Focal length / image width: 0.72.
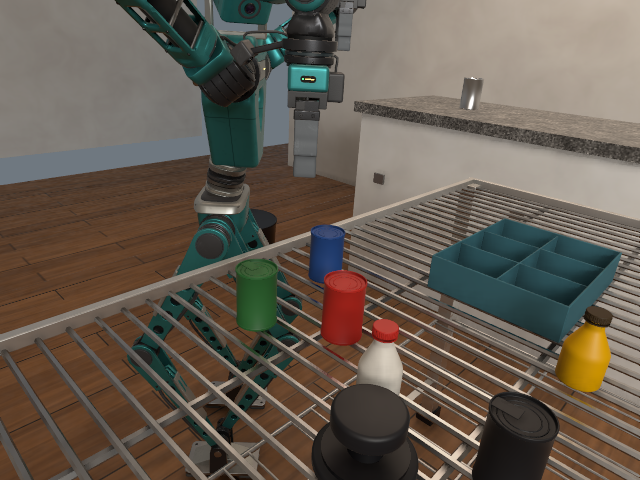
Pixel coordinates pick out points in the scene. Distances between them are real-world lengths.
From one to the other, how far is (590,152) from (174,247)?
7.200 ft

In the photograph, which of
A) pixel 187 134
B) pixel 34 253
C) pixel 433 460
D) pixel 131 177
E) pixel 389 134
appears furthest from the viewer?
pixel 187 134

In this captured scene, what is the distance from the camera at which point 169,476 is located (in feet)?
4.47

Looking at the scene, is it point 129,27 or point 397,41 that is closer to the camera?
point 397,41

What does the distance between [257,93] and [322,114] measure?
332.6 centimetres

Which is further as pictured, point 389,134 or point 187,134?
point 187,134

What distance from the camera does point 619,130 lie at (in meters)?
1.87

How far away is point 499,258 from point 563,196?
1223 mm

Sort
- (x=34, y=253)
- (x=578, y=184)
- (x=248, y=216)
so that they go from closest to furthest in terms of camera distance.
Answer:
1. (x=248, y=216)
2. (x=578, y=184)
3. (x=34, y=253)

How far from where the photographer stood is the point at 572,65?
2781 mm

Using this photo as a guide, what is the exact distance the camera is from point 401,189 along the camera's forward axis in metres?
2.26

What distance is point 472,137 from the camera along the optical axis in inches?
76.61

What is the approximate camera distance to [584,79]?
108.51 inches

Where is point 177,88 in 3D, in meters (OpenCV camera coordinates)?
(-1.664, -1.769, 5.447)

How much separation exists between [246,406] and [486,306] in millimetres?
916

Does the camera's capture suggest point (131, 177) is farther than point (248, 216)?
Yes

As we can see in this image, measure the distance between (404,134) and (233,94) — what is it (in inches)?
55.87

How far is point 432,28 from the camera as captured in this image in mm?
3328

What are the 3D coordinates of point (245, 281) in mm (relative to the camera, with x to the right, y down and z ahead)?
(-91, 51, 569)

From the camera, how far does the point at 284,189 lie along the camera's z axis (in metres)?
4.00

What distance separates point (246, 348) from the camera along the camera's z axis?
56.3 centimetres

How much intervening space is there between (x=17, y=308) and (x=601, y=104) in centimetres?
327.2

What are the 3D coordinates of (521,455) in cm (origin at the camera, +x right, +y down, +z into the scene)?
(15.6, 16.7, 36.1)
